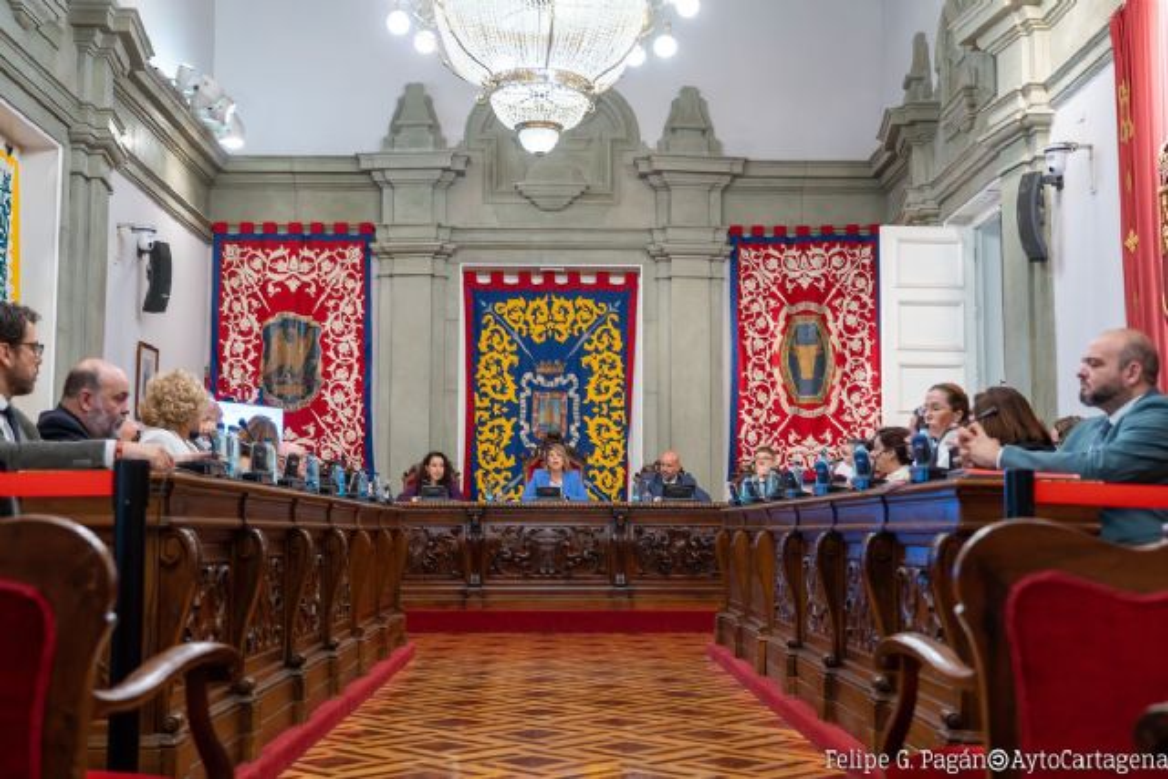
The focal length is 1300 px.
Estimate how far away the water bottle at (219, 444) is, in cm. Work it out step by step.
Edge pixels: (219, 421), (221, 462)
Real size ≈ 12.9 cm
Size in pixels = √((221 - 219)² + (462 - 421)²) = 41 px
Distance = focal length · real size / size in pixels = 1300 · 12.9 / 41 = 409.0 cm
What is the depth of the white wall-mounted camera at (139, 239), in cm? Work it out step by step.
Edge pixels: (116, 235), (158, 235)
Real size ≈ 29.7 cm
Size in pixels = 158 - 116 = 42 px
Distance = focal length · real size / size in pixels = 1300 · 29.7 / 42 = 919.3 cm
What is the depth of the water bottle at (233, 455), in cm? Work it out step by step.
Edge pixels: (232, 428), (233, 477)
Real size ≈ 16.1 cm
Size in pixels = √((233 - 232)² + (477 - 428)²) = 49 px
Distance = focal length · real size / size in pixels = 1300 · 16.1 / 49 = 427.1 cm
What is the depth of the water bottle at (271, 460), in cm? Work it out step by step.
Edge pixels: (268, 441), (275, 484)
Real size ≈ 15.0 cm
Size in pixels = √((275 - 268)² + (484 - 441)²) = 44 px
Distance = focal length · real size / size in pixels = 1300 · 15.0 / 44 = 443.2 cm
